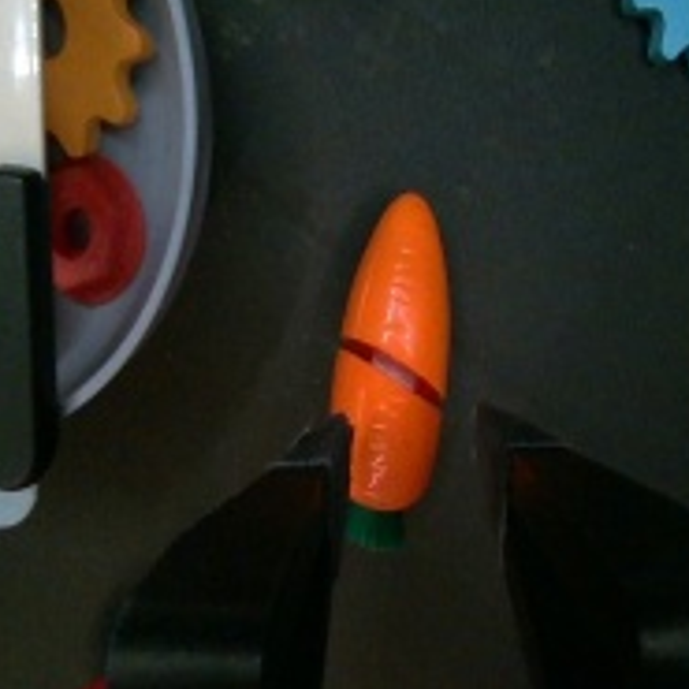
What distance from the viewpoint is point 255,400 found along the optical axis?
0.635 ft

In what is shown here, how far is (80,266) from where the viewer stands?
0.166 m

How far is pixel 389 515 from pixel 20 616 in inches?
5.31

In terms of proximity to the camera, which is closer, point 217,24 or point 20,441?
point 20,441

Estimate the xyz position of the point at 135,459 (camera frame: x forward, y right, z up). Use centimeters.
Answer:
(19.8, -6.9, -2.9)

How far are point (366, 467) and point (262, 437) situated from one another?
4.5 centimetres

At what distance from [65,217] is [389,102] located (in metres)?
0.096

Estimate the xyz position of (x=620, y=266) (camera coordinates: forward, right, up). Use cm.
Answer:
(18.4, 8.9, 1.9)

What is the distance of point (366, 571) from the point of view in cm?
20.4

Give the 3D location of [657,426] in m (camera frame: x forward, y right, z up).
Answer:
(0.192, 0.107, -0.021)

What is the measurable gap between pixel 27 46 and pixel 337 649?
165 millimetres

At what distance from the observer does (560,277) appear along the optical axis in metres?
0.185

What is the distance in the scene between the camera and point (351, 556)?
0.203m

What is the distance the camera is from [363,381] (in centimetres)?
16.4

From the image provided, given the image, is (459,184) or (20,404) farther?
(459,184)

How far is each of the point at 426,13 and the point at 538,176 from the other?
1.99 inches

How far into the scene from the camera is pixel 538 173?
181mm

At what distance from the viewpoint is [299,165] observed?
18.2 cm

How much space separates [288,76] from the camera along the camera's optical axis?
0.586ft

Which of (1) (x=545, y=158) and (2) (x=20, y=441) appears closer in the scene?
(2) (x=20, y=441)

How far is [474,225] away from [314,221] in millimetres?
50
